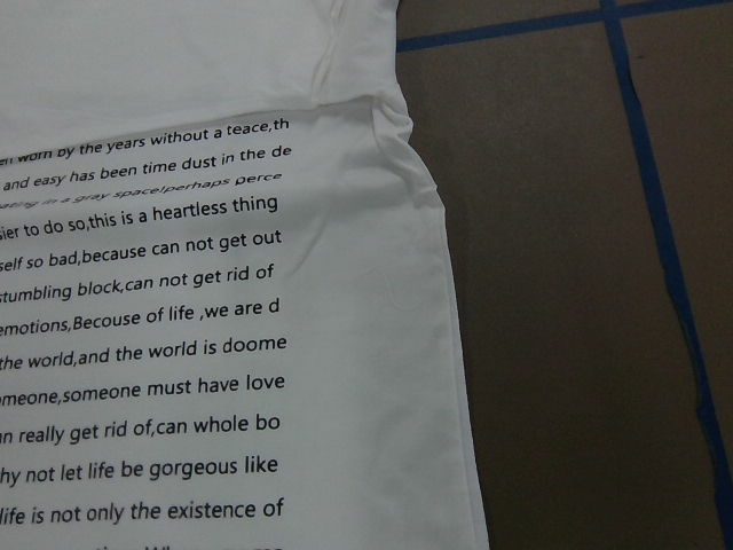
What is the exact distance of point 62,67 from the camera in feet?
1.324

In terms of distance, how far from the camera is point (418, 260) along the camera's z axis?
1.027 feet

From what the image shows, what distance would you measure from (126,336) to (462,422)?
20.9 centimetres

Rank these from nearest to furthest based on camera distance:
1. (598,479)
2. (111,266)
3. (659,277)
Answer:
1. (598,479)
2. (659,277)
3. (111,266)

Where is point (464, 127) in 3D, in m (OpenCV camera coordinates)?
(0.062, -0.093, 0.339)

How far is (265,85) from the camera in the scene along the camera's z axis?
0.371 m

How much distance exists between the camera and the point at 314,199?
0.336 meters

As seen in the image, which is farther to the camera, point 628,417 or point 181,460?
point 181,460

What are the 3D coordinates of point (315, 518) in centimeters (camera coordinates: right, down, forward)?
(-2.8, 13.0, 28.1)

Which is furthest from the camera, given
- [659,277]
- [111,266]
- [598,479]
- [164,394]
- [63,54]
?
[63,54]

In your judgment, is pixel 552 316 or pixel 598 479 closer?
pixel 598 479

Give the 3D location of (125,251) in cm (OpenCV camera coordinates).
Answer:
(-15.9, -1.4, 34.7)

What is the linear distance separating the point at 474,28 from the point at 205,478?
33.2cm

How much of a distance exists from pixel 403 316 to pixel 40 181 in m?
0.276

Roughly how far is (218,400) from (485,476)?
0.155 m

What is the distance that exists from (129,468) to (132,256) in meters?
0.131

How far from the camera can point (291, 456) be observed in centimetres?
29.2

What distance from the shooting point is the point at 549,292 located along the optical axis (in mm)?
298

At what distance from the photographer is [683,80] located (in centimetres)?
32.5

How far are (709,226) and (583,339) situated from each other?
97 millimetres

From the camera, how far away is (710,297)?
0.284 m

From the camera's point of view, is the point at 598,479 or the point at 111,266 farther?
the point at 111,266

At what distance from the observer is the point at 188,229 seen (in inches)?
13.44
